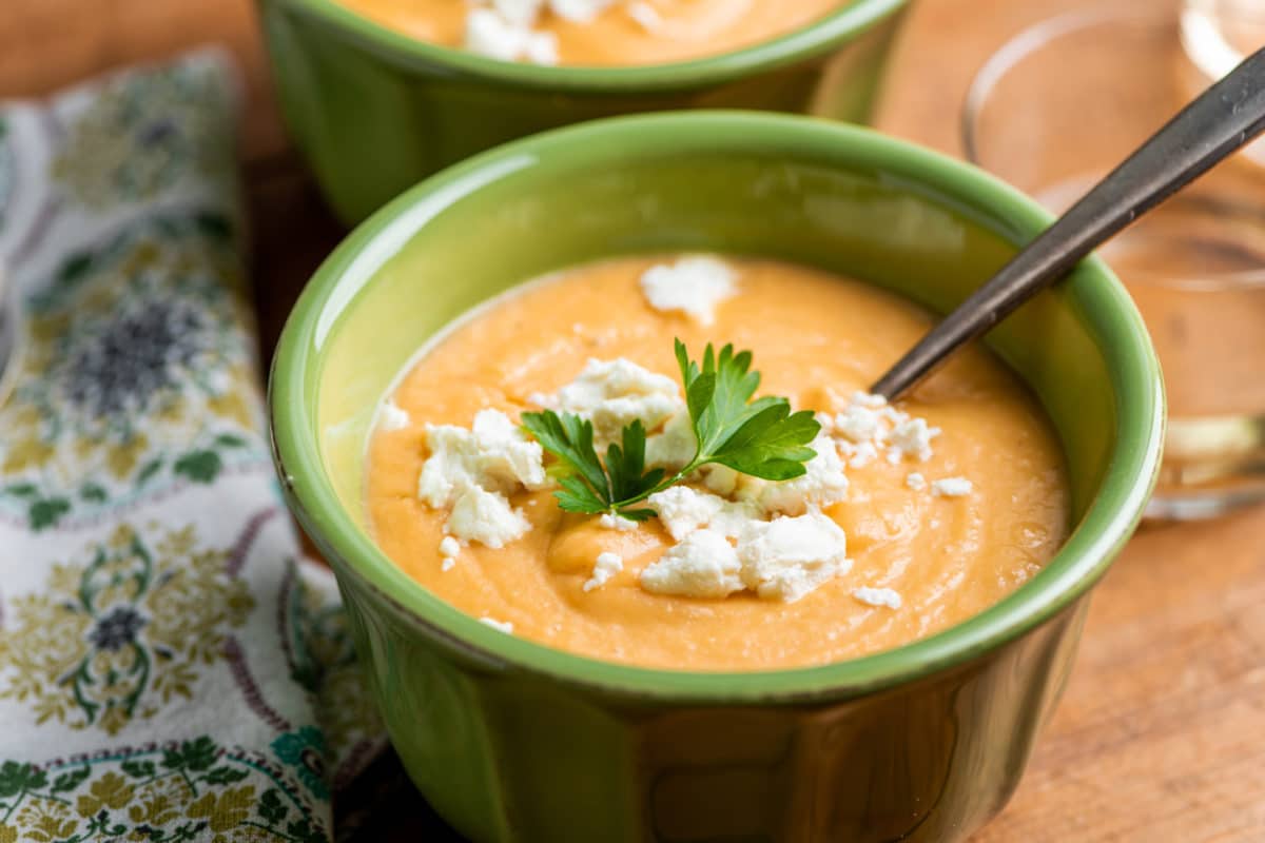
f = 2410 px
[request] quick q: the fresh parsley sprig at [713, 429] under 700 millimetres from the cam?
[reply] yep
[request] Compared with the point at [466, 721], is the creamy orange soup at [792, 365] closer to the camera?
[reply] nope
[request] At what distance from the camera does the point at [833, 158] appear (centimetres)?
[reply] Around 39.3 centimetres.
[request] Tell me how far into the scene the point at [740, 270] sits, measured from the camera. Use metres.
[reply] I'd say 0.406 metres.
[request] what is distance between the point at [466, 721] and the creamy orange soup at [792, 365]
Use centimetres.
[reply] Around 8.9 centimetres, point to point.
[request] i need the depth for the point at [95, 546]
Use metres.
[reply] It's roughly 0.408 metres from the lens.
